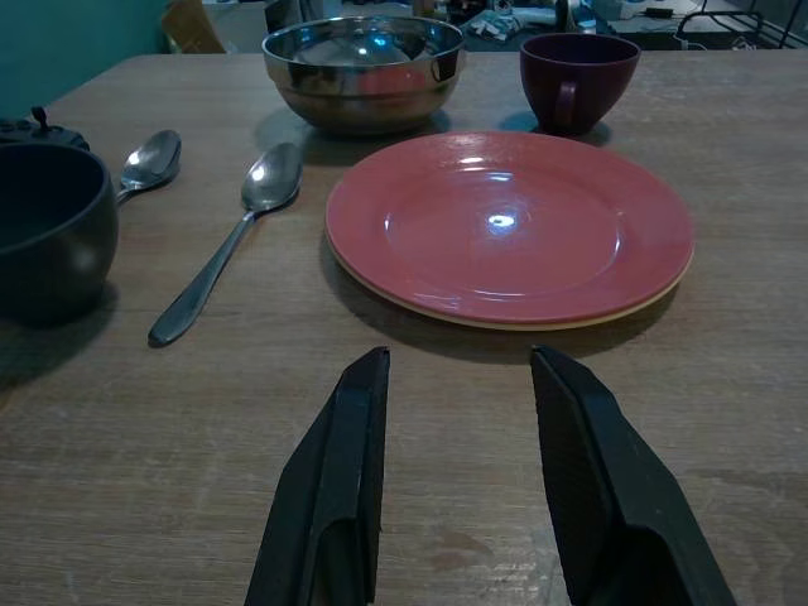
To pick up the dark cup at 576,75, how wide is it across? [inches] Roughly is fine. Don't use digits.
Three inches.
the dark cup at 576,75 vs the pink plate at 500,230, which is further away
The dark cup.
